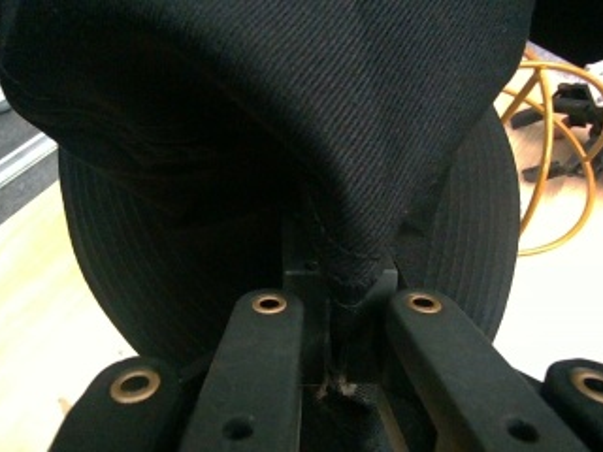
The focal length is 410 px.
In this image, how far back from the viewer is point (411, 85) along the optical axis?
2.65 inches

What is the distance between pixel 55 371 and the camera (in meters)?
0.374

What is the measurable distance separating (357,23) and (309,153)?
21 millimetres

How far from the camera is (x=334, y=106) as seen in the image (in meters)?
0.063

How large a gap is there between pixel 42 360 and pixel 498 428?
17.25 inches

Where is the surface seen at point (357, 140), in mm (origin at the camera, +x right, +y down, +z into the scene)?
(9, -14, 66)

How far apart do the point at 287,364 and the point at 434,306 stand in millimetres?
32

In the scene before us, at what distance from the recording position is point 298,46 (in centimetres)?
6.0

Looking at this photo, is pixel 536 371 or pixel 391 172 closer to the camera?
pixel 391 172

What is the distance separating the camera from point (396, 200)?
7.3cm

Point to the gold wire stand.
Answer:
(551, 123)

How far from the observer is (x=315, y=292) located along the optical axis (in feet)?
0.279

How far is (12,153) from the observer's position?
1163mm

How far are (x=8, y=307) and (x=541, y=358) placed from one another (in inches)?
21.19

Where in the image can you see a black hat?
(262, 142)

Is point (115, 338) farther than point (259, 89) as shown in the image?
Yes

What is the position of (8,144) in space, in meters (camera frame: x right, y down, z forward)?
(-0.876, -0.245, 1.177)

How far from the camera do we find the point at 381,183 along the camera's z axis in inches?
2.76

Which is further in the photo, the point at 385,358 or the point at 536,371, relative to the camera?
the point at 536,371
